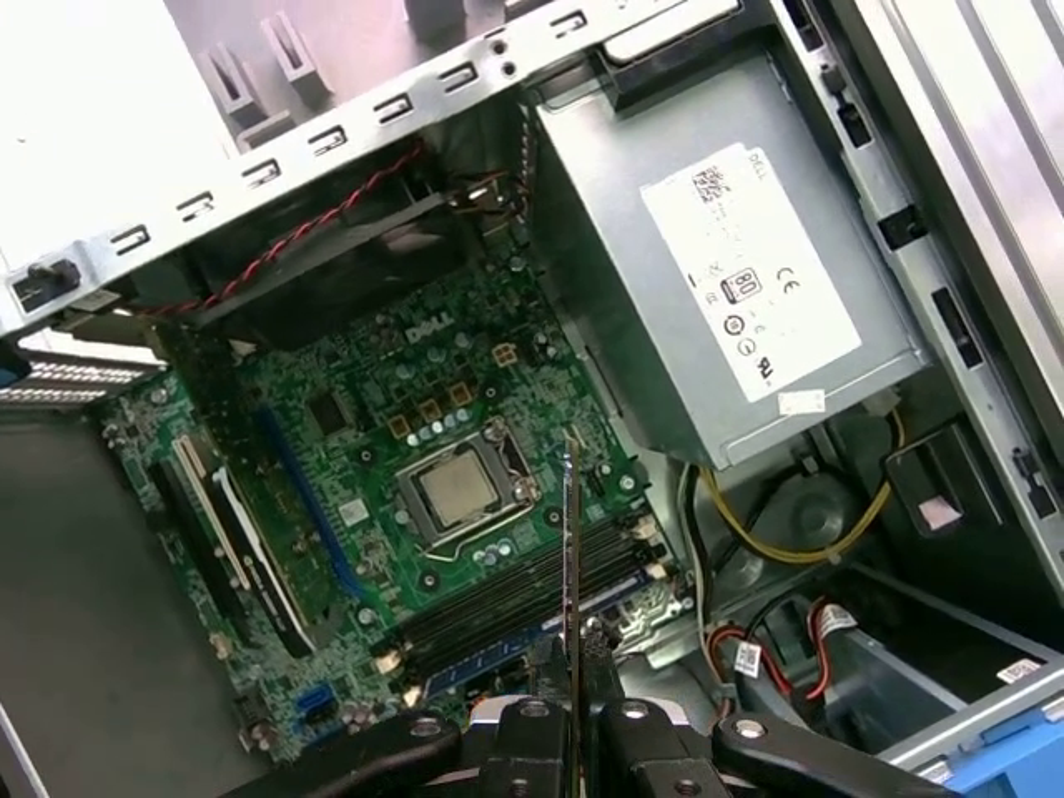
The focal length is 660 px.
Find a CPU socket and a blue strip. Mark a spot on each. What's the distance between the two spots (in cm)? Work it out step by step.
CPU socket: pixel (474, 482), depth: about 34.9 cm
Blue strip: pixel (263, 414), depth: about 34.5 cm
Difference in the image plane: about 11.6 cm
Depth difference = 34.9 - 34.5 = 0.4 cm
Straight-line distance = sqrt(difference in the image plane^2 + depth difference^2) = sqrt(11.6^2 + 0.4^2) = 11.6 cm
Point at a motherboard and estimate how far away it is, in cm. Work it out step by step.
Location: (349, 494)
Edge pixels: (179, 582), (594, 393)
Size in pixels = sqrt((594 - 179)^2 + (582 - 393)^2) = 456 px
Real size: about 24.4 cm
Depth = focal length * real size / size in pixels = 660 * 24.4 / 456 = 35.3 cm
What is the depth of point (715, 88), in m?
0.215
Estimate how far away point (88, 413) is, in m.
0.349
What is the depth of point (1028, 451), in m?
0.206
